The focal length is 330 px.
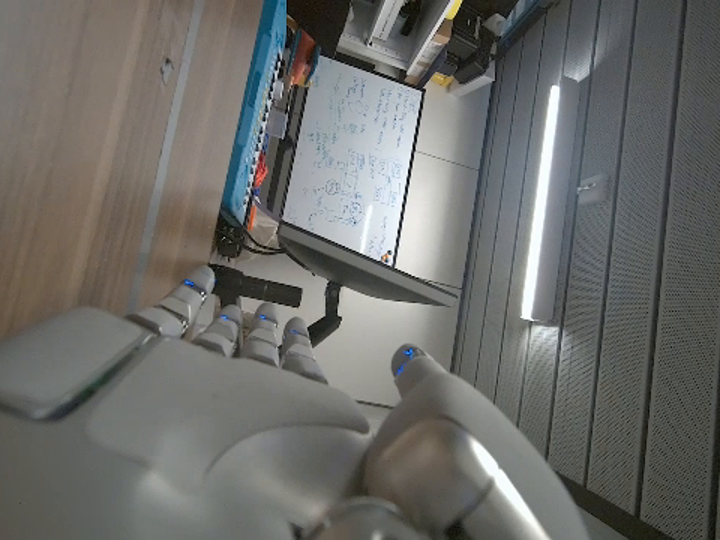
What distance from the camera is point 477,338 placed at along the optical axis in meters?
2.266

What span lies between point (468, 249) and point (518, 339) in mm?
800

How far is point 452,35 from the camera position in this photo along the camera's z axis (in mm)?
2226

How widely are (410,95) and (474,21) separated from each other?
564 millimetres

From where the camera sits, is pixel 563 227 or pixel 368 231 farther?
pixel 368 231

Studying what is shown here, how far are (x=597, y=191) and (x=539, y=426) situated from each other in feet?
3.538

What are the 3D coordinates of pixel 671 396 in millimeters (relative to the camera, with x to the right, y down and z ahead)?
(1071, 410, 1273)

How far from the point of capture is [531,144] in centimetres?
220.8

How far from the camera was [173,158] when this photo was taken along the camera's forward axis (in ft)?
0.860

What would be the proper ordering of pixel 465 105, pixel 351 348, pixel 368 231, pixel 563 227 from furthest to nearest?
pixel 465 105
pixel 351 348
pixel 368 231
pixel 563 227

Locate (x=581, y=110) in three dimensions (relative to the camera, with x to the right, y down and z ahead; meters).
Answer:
(1.150, -0.776, 1.912)

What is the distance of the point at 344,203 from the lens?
2.090m

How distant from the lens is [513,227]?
219.4 cm

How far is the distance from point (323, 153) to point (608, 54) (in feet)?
4.999

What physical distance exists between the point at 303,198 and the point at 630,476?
186.9 centimetres

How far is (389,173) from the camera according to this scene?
2.210 meters

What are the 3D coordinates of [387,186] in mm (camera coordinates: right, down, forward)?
(166, -496, 2193)

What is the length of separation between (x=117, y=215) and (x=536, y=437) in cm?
198.1

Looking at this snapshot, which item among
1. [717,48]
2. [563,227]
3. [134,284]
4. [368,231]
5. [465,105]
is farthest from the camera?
[465,105]

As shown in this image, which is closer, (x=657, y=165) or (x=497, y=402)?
(x=657, y=165)

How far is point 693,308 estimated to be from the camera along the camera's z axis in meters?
1.273

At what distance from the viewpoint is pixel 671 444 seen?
1.243m

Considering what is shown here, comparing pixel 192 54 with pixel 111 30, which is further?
pixel 192 54
